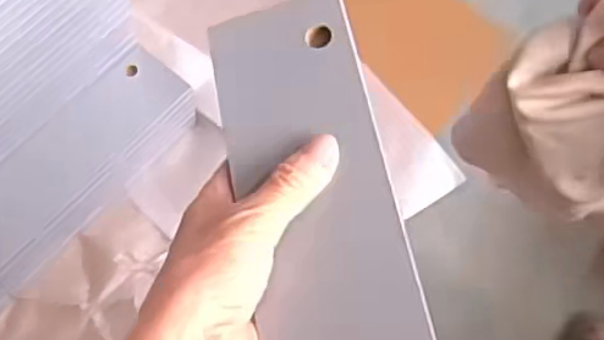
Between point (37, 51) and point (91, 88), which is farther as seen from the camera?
point (91, 88)

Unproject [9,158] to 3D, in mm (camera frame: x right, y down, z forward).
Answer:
(-292, -10, 694)

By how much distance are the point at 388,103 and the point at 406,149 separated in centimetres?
5.4

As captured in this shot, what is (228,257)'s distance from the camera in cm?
34.5

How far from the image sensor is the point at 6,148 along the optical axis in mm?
683

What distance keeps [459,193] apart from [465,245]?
6.0 cm

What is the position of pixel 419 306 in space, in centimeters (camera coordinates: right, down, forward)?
(5.3, 6.2, 36.1)

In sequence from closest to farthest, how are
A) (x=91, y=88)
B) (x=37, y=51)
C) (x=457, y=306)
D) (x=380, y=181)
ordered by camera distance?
(x=380, y=181)
(x=37, y=51)
(x=91, y=88)
(x=457, y=306)

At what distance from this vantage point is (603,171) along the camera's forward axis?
449mm

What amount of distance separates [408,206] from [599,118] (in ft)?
1.297

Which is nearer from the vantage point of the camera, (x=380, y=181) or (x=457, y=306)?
(x=380, y=181)

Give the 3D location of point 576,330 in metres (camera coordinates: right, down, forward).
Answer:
(0.292, 0.170, 0.876)

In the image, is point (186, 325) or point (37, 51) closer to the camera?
point (186, 325)

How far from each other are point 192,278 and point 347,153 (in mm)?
107

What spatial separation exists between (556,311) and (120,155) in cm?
51.4

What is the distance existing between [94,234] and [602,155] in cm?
49.6

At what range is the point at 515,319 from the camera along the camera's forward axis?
89.3cm

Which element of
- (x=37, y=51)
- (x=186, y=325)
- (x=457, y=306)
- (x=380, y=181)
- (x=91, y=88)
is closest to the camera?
(x=186, y=325)

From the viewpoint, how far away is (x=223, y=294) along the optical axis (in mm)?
345

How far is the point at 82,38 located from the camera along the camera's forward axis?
0.670 meters

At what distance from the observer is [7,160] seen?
69.4 centimetres

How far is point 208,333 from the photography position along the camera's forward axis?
340mm

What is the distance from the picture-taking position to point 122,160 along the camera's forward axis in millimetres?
760
